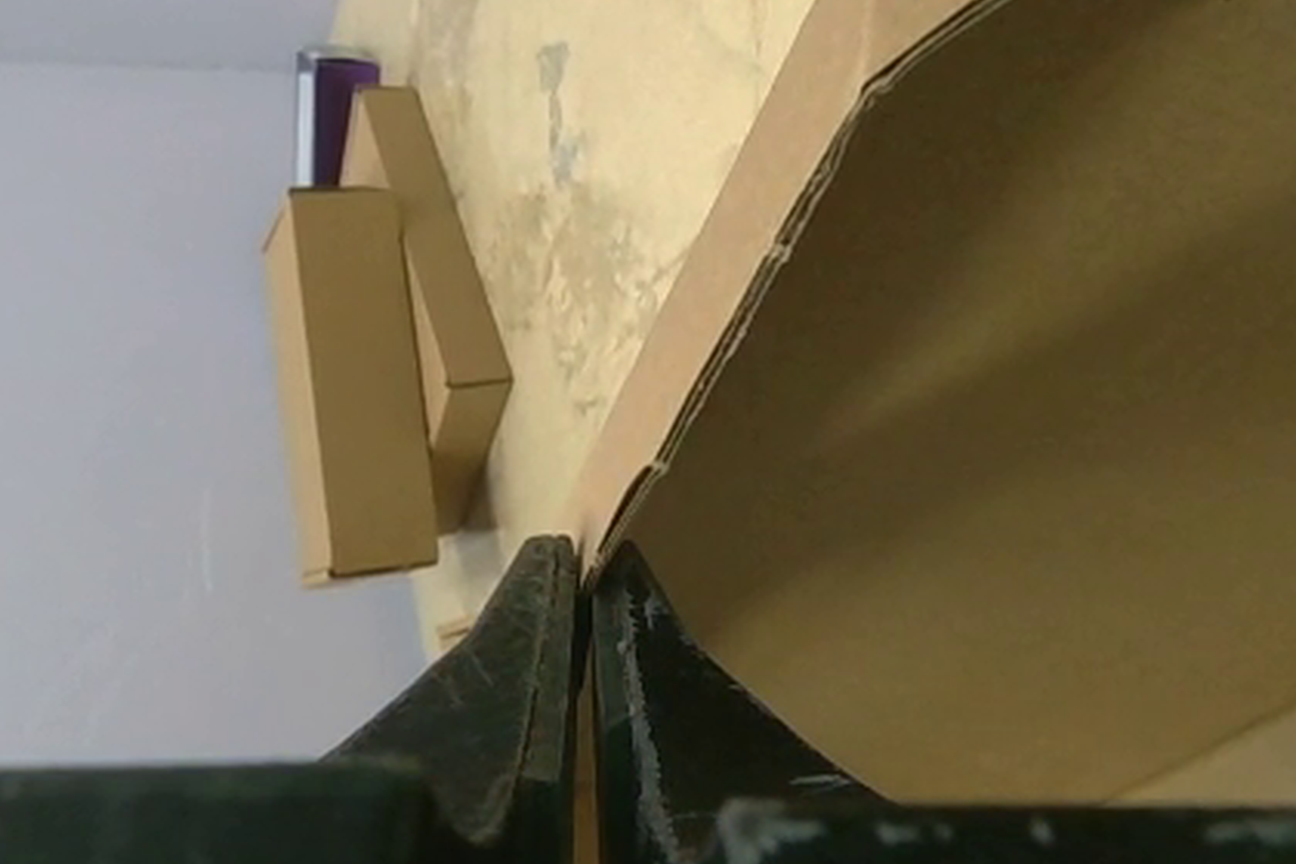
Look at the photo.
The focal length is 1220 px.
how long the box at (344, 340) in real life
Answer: 17.7 centimetres
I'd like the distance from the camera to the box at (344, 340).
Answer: 55.6 centimetres
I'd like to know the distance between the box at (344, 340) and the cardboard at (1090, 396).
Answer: 45.0 centimetres
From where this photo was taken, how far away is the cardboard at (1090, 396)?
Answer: 14.2 centimetres
